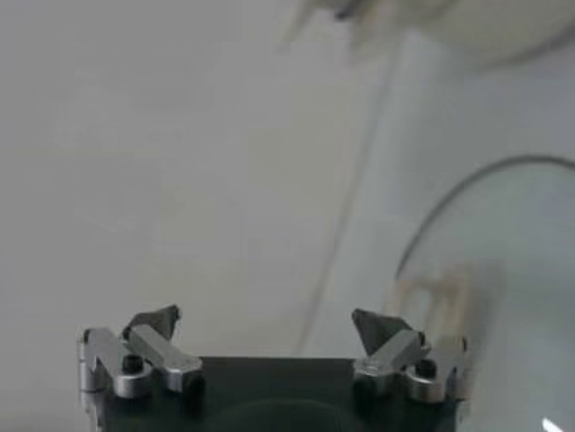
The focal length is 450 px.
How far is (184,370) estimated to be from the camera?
146 mm

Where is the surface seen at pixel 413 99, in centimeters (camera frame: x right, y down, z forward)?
(15.5, -14.4, 56.3)

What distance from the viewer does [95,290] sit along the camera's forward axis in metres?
0.65

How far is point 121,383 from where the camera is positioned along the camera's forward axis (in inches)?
5.47

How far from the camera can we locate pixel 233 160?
0.65 m

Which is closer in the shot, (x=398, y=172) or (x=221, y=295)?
(x=398, y=172)

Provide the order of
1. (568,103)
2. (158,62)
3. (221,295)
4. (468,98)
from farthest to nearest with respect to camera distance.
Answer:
(221,295), (158,62), (468,98), (568,103)

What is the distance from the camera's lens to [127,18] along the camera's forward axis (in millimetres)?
603

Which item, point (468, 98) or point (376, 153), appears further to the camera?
point (376, 153)

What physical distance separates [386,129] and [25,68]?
51.6cm

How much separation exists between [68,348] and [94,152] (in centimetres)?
30.4

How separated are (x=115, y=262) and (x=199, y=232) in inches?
5.29

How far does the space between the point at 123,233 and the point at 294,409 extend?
22.19 inches

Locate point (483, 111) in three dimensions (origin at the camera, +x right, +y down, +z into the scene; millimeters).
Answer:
(171, -92, 404)

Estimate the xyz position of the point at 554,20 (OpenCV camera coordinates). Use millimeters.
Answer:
(174, -127, 301)

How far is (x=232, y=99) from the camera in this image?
0.64m

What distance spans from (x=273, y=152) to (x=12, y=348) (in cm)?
50.0

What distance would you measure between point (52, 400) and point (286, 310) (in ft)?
1.29

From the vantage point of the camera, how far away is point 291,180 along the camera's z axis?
0.66 m

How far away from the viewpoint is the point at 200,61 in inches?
24.57

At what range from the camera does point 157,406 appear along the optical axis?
0.449ft

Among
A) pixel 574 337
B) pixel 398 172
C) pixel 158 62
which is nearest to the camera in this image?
pixel 574 337

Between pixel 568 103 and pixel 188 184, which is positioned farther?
pixel 188 184
